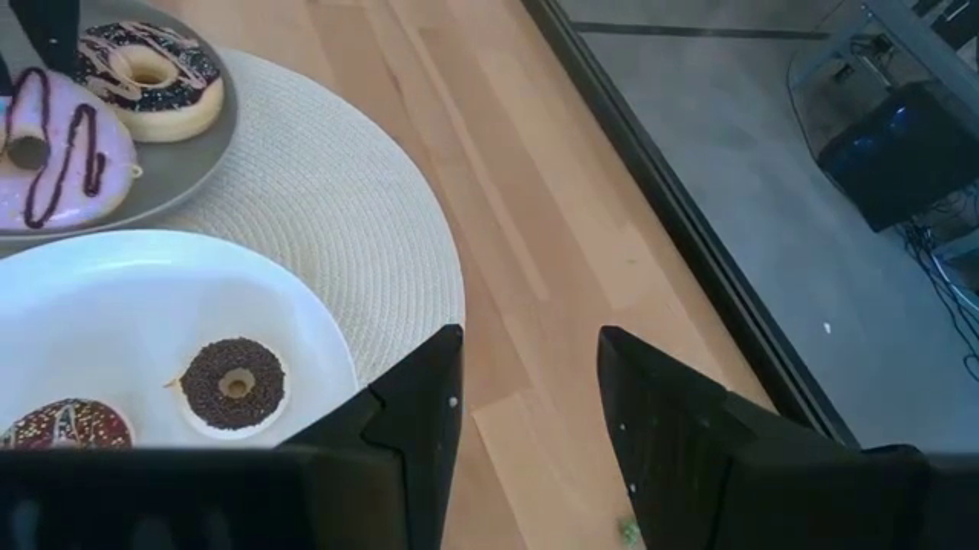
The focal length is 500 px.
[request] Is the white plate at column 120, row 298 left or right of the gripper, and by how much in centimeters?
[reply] Left by 20.0 cm
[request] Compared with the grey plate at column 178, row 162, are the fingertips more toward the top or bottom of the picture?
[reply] Bottom
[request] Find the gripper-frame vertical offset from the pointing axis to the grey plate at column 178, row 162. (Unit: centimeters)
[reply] Up by 1.2 cm
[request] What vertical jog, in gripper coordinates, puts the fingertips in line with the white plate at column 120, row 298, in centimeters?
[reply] Down by 4.7 cm
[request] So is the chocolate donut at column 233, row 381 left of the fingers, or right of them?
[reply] Left
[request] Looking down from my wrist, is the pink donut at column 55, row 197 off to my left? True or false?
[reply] True
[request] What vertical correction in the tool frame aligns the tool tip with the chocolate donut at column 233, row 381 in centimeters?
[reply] Down by 7.9 cm
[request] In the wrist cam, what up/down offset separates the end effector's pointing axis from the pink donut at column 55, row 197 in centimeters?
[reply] Up by 0.5 cm
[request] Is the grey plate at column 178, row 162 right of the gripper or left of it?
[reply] Left
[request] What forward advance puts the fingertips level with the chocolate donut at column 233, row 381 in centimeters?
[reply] Around 10.9 cm
